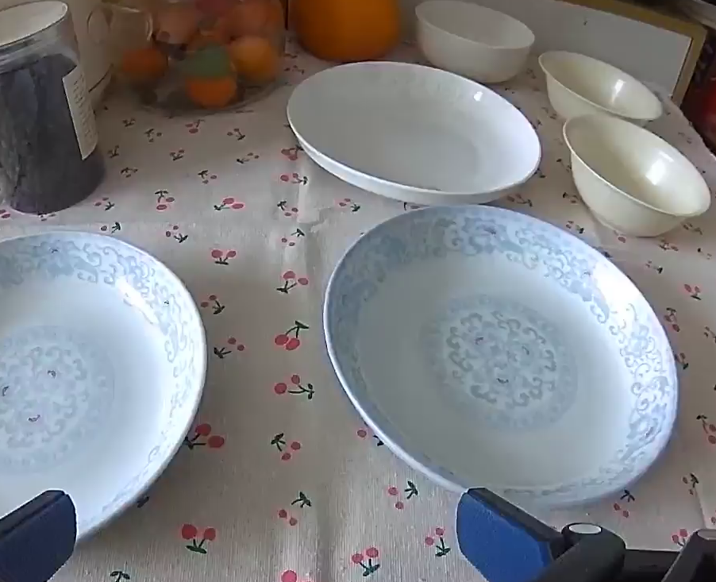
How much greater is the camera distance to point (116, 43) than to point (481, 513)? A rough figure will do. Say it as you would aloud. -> Twenty-three centimetres
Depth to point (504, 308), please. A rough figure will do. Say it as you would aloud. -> Thirty-one centimetres
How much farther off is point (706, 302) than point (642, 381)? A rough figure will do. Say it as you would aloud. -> Eight centimetres
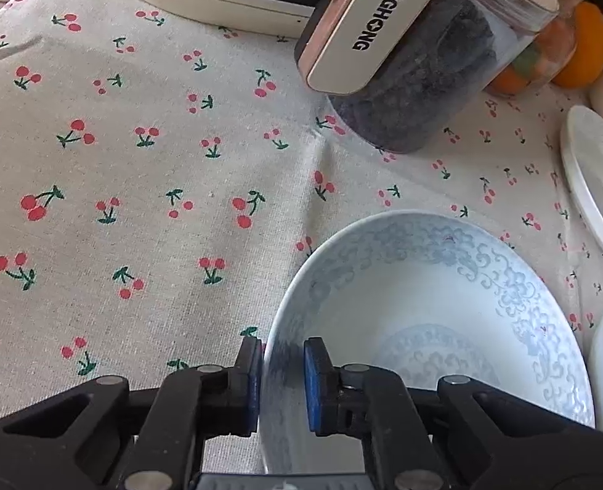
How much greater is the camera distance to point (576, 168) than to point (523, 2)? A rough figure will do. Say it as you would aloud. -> Fourteen centimetres
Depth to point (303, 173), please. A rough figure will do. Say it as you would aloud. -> Twenty-one centimetres
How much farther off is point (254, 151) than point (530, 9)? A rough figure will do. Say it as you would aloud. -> Five centimetres
